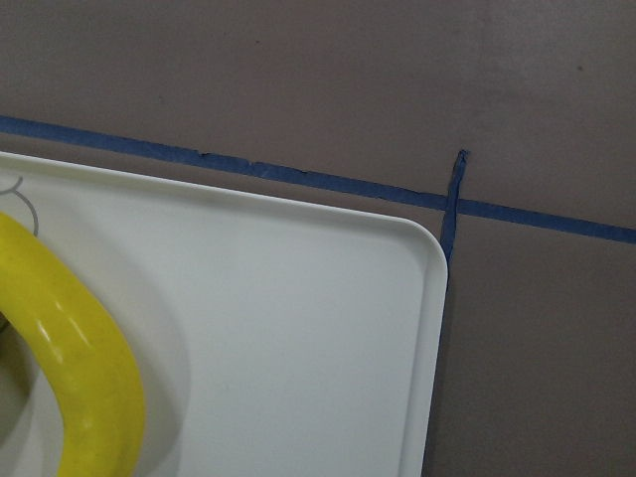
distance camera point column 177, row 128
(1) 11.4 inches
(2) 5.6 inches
1
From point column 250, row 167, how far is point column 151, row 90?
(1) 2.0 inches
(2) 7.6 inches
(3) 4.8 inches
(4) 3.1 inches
4
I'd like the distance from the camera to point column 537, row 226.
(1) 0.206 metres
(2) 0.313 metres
2
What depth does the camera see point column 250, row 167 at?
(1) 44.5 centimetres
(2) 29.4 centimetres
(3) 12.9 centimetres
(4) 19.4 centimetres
2
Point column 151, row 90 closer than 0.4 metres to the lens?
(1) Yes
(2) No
1
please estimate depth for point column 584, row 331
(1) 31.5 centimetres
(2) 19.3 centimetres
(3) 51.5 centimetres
1
